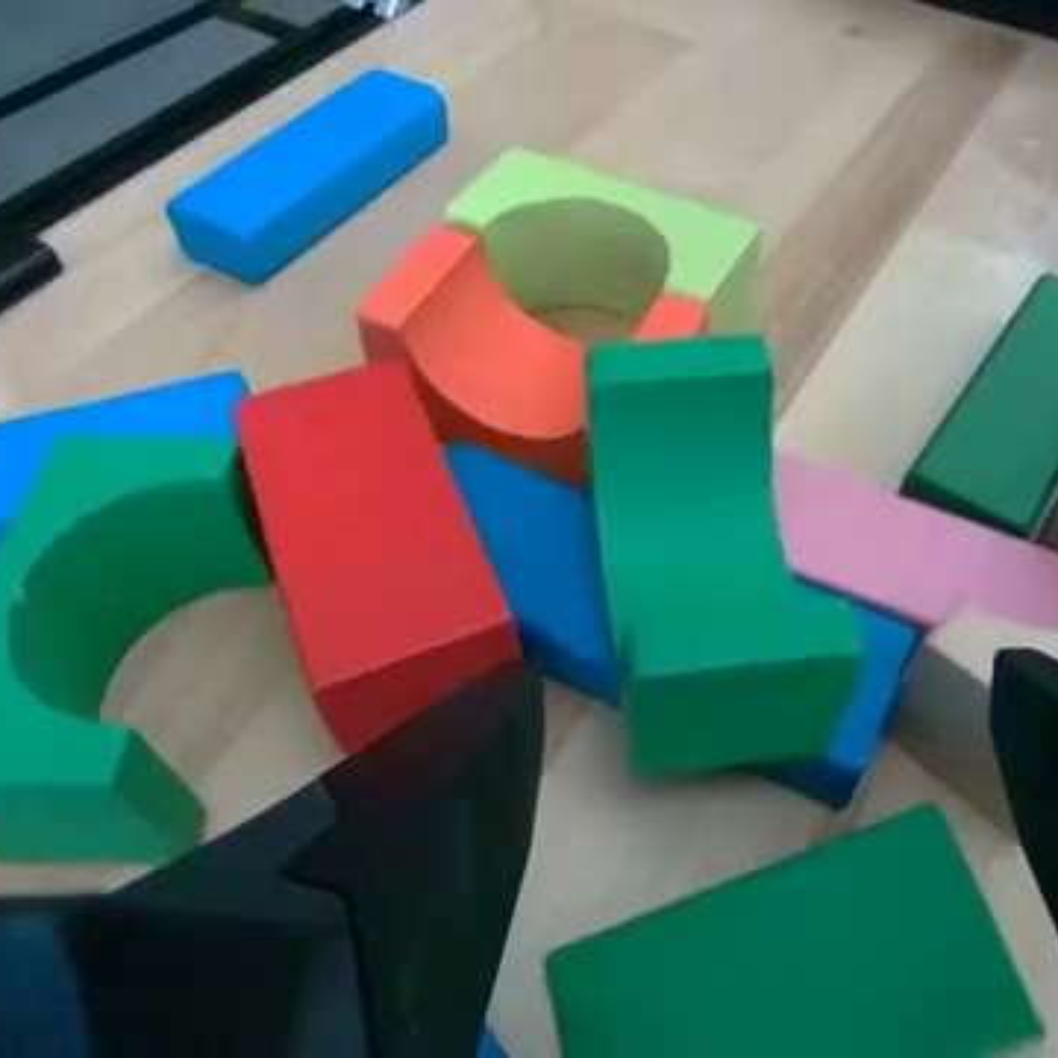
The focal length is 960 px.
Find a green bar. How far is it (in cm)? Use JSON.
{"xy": [994, 465], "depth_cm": 17.5}
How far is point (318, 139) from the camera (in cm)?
23.7
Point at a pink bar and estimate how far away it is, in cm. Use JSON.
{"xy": [877, 545], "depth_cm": 16.5}
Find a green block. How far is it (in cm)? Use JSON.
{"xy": [39, 780], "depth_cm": 11.7}
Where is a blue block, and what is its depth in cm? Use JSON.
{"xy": [263, 207], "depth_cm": 21.8}
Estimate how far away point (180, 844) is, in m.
0.138
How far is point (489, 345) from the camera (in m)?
0.191
